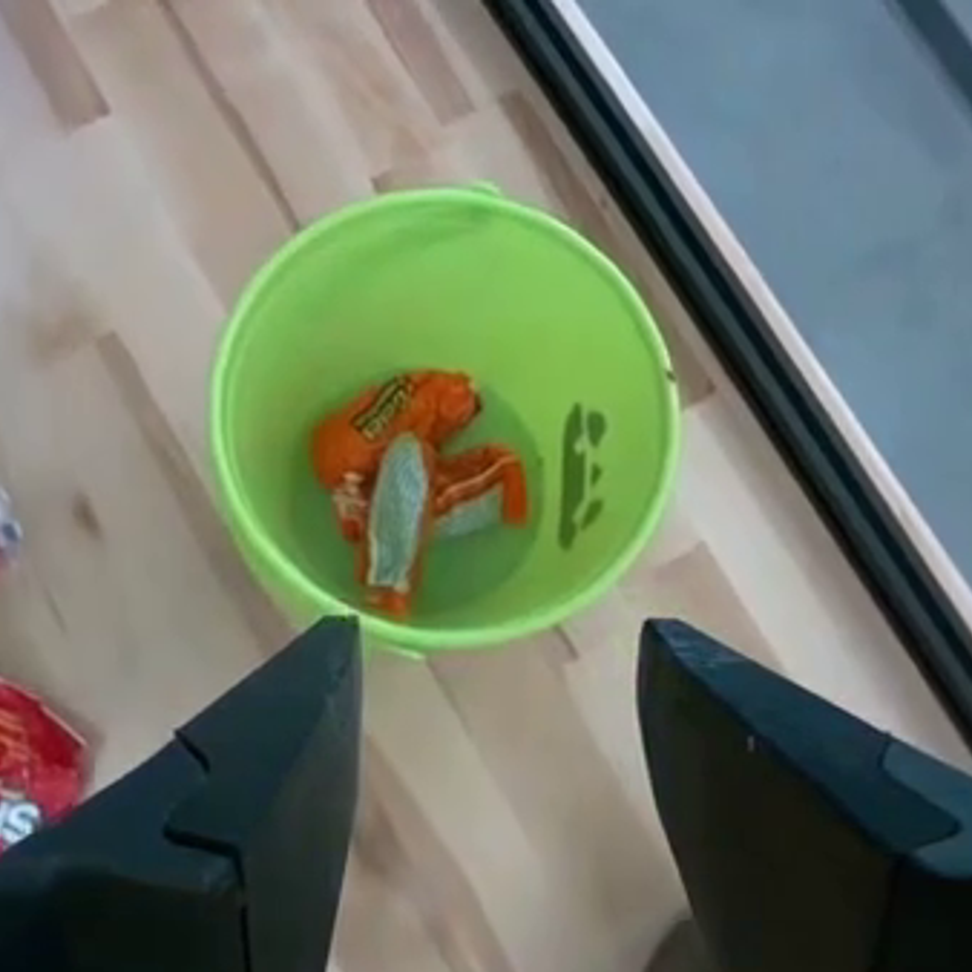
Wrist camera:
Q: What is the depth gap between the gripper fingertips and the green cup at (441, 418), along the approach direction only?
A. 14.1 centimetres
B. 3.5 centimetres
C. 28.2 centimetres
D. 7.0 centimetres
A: C
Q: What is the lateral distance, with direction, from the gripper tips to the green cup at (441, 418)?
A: Left by 0.9 centimetres.
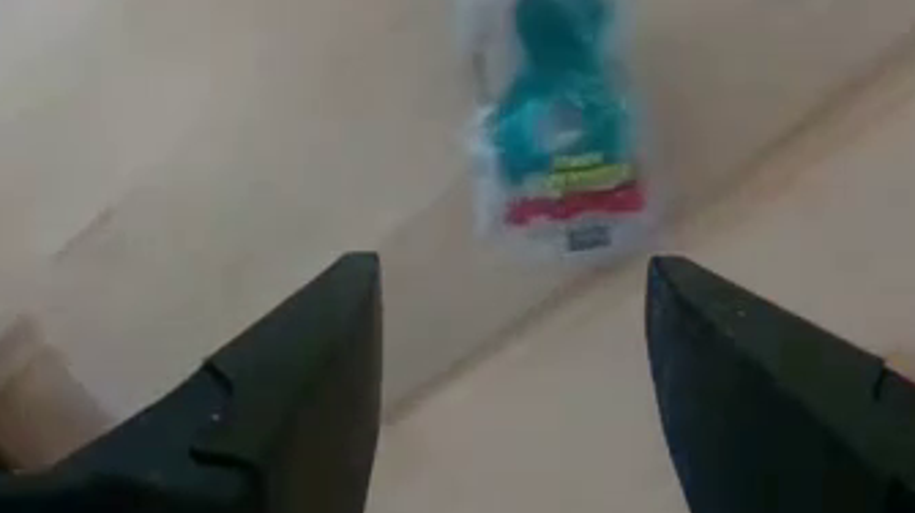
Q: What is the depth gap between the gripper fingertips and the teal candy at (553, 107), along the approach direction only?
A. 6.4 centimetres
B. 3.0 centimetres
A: A
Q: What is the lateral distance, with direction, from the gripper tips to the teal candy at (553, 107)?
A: Right by 1.2 centimetres.
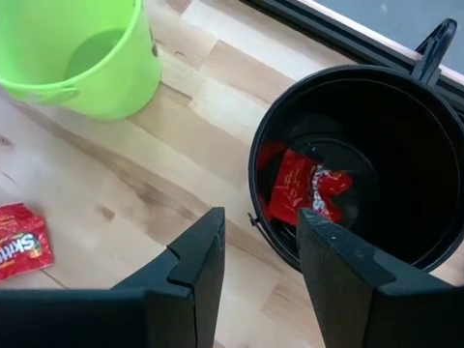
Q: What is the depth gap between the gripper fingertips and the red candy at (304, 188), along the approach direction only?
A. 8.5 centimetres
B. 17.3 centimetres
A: B
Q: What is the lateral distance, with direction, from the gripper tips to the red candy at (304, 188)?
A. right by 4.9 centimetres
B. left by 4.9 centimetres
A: A
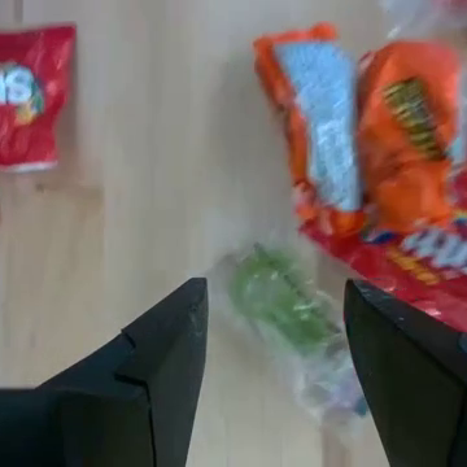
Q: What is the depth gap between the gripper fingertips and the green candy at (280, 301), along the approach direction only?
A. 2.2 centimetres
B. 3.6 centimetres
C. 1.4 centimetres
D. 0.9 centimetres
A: B
